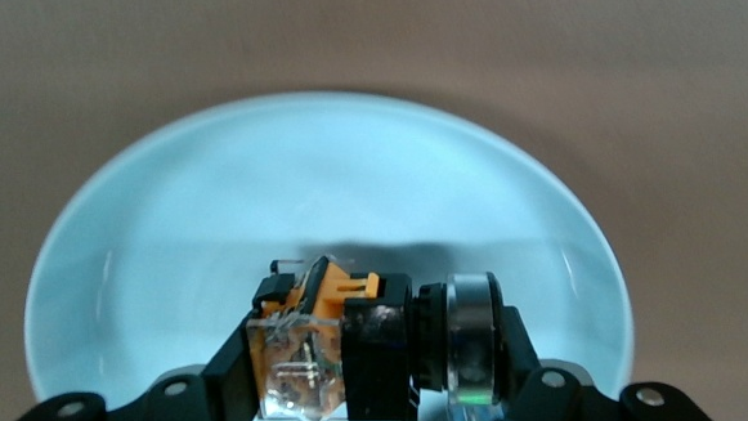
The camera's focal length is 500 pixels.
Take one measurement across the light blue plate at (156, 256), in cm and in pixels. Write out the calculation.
Real size ≈ 15.6 cm
Edge pixels: (41, 253), (606, 241)
Size in the image = √((606 − 41)² + (253 − 241)²) = 565 px
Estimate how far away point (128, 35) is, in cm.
13.4
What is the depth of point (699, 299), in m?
0.173
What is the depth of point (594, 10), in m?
0.136
